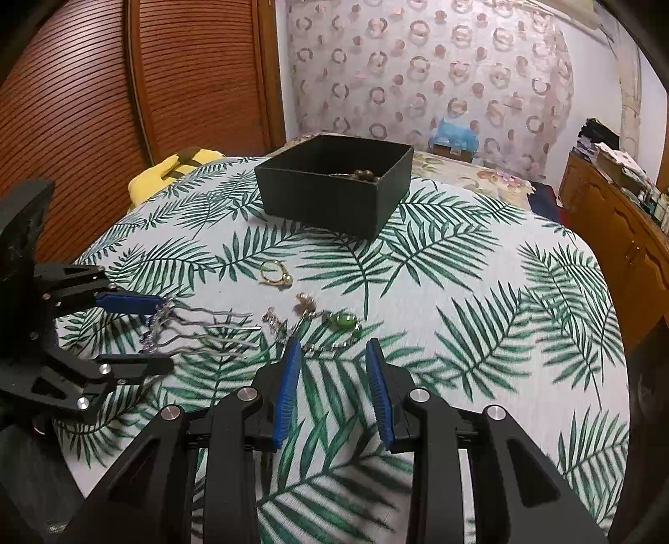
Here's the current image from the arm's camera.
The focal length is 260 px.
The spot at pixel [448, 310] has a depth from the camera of 17 centimeters.
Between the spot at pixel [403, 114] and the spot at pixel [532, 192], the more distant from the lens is the spot at pixel [403, 114].
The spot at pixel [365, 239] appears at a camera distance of 23 centimeters.
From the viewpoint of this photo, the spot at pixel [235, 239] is 24 centimeters away.
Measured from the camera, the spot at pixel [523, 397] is 12 centimeters away.
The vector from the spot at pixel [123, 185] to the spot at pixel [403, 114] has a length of 193 centimeters.
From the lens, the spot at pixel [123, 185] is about 64 centimeters away.
